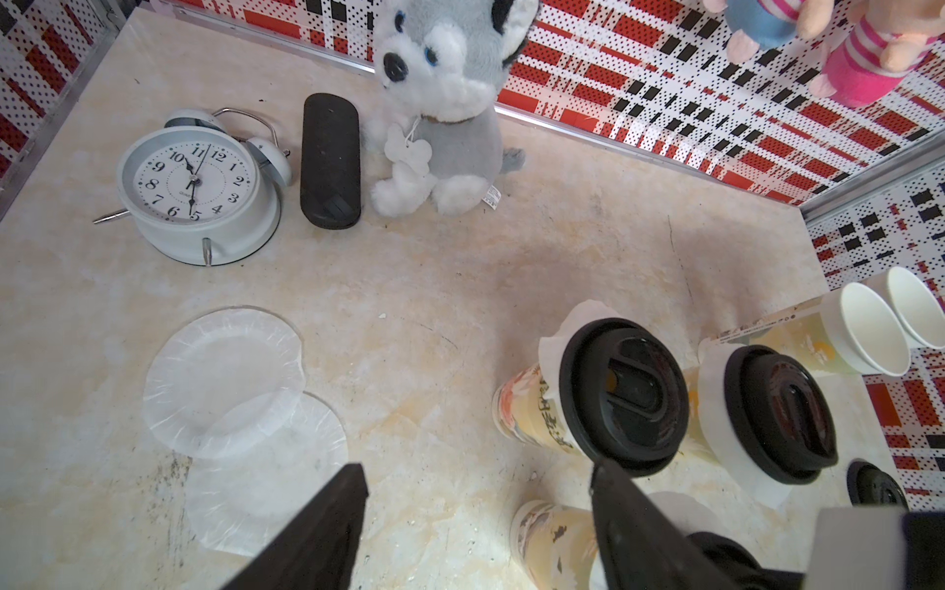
(1) A curtain drawn across the picture starting from the left side would cover which first, the white alarm clock or the husky plush? Answer in JSON.
Solution: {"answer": "the white alarm clock"}
(2) Rotating the image by a half turn, which half holds the white alarm clock, left or right? Answer in JSON.
Solution: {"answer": "right"}
(3) If one arm comes in from the left edge of the photo and another from the right, which arm is farther from the black case near (330, 158), right or left? Answer in JSON.
Solution: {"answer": "right"}
